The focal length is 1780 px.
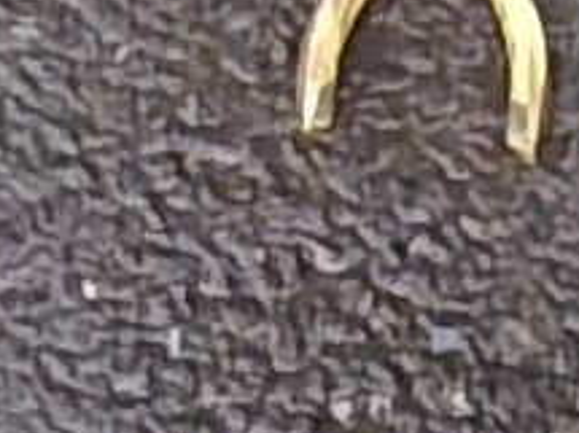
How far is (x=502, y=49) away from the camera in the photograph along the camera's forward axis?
2.038 feet

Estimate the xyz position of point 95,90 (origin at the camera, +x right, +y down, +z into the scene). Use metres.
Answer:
(-0.068, -0.044, 0.631)

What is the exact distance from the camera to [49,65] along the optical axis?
635 millimetres

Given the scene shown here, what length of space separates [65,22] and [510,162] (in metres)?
0.17

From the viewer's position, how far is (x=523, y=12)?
2.002 ft

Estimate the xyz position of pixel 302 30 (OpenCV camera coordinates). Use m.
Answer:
(0.005, -0.066, 0.631)

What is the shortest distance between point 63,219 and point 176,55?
0.07m

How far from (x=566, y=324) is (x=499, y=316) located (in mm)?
23

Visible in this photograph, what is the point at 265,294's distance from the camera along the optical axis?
1.971ft

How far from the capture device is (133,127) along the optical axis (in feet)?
2.05

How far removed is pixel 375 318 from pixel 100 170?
10.8 cm

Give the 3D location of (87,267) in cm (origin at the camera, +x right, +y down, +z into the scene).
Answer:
(-6.7, 1.7, 60.7)

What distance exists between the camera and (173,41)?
0.64m

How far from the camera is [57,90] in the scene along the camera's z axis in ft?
2.07

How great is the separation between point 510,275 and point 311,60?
0.10 metres

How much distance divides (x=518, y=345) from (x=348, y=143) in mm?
92

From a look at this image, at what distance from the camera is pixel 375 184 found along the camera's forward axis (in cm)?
61.3

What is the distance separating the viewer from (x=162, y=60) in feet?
2.08
